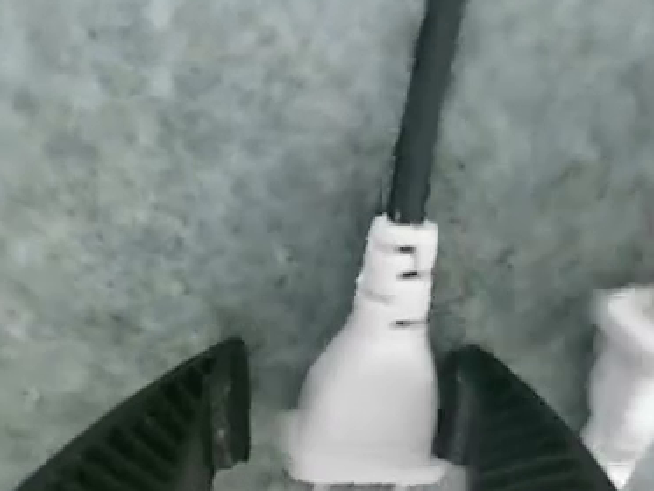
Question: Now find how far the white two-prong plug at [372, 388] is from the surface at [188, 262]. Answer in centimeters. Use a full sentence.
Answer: Between the surface at [188, 262] and the white two-prong plug at [372, 388], the distance is 3.2 cm.

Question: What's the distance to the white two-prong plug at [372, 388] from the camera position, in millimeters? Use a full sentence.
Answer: The white two-prong plug at [372, 388] lies at roughly 110 mm from the camera.

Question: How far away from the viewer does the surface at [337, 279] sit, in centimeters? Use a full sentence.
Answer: The depth of the surface at [337, 279] is 11.9 cm.

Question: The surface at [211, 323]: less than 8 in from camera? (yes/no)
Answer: yes

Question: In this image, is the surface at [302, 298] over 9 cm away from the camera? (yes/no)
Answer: yes

